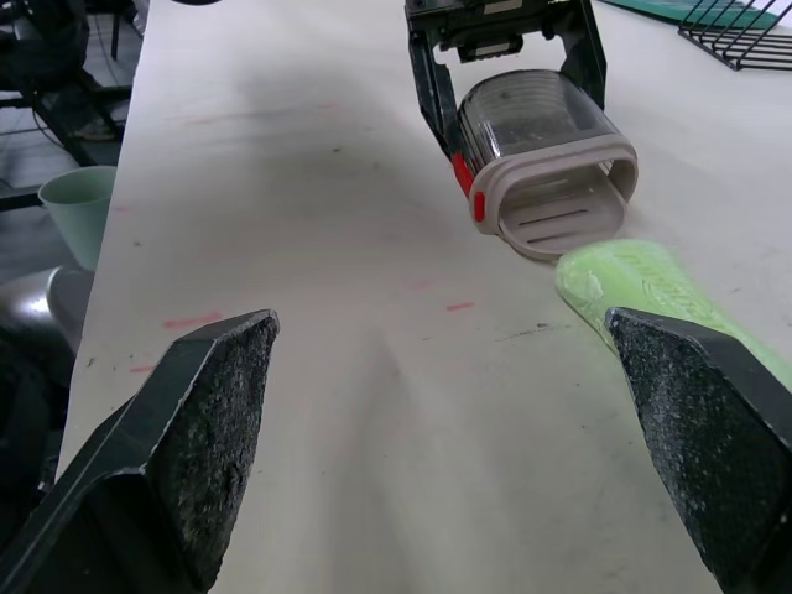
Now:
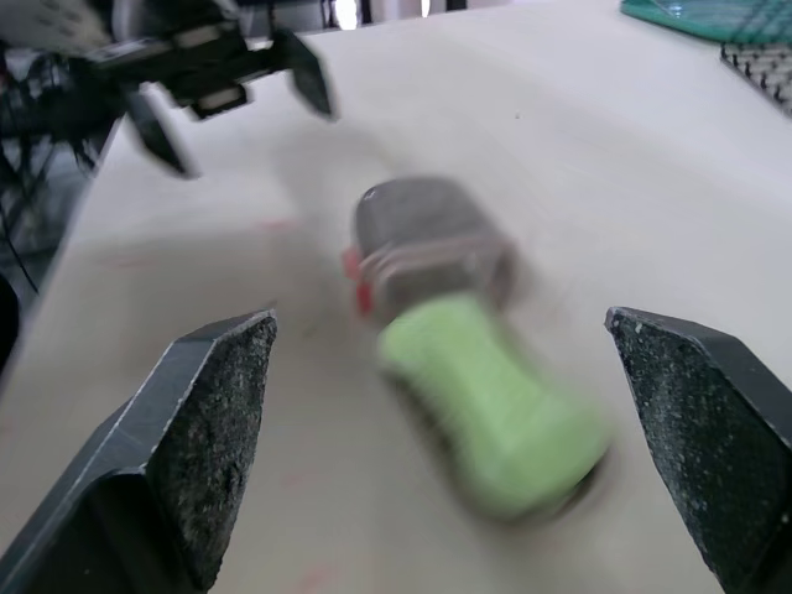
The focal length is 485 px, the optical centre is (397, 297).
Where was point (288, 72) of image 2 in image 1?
out of view
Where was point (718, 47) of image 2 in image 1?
[676, 25]
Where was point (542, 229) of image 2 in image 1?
hidden
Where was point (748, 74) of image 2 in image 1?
[699, 47]
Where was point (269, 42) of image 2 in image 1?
out of view
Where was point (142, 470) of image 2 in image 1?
on the gripper
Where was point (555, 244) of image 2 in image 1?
hidden
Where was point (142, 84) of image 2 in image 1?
out of view
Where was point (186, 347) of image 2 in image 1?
on the gripper
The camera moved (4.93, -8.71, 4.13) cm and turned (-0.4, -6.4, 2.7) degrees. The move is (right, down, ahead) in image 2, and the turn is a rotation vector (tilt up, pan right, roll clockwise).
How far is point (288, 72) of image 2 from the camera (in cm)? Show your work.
In image 1: out of view, so can't triangulate
Depth by eye ≈ 27.2 cm
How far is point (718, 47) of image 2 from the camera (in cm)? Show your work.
In image 1: (676, 25)
Lens distortion: small
With the camera's turn undone = (676, 25) rotated by (0.4, 6.4, -2.7) degrees = (740, -15)
Disparity in y = -15 - 47 = -62 px
Pixels from centre = -15 - 297 = -312 px
Depth = (focal length * move down - pixels from centre * move ahead) / disparity = (485 * (-8.71) - (-312) * 4.13) / (-62) = (-4224.35 - (-1288.56)) / (-62) = -2935.79 / (-62) = 47.4 cm
